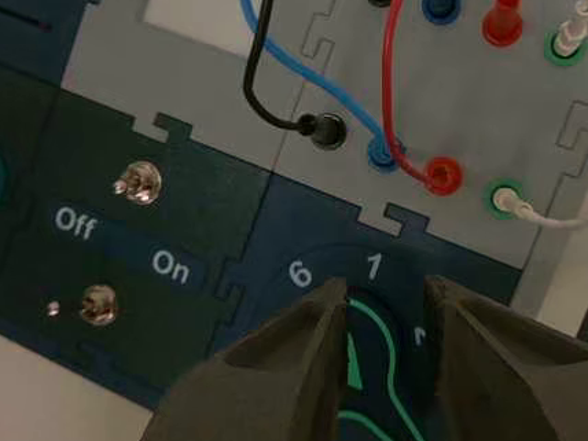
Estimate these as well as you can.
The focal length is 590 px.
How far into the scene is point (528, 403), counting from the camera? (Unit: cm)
7.6
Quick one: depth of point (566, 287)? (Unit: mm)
274
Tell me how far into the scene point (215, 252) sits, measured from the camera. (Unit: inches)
9.3
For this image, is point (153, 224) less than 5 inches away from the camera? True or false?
False.
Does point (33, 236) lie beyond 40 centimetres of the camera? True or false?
False.
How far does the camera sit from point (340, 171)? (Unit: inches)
8.6
